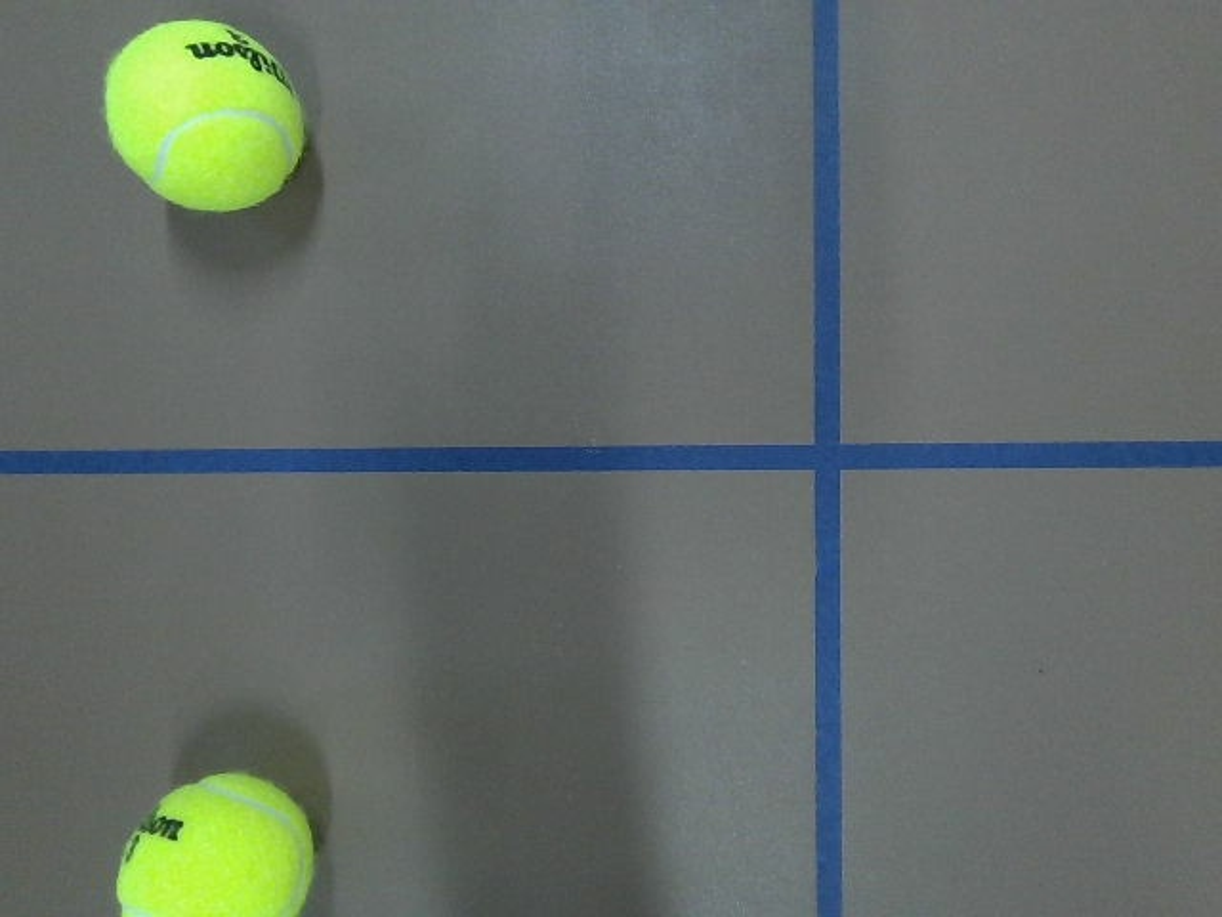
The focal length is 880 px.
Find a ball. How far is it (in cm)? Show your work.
Position in the image: (205, 123)
Edges: (142, 177), (267, 52)
Span in pixels = sqrt((267 - 142)^2 + (177 - 52)^2) = 177 px
True span: about 6.6 cm
Distance from the camera = focal length * true span / span in pixels = 880 * 6.6 / 177 = 32.8 cm
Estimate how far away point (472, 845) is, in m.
0.366
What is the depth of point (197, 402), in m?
0.374
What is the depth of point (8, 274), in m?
0.381
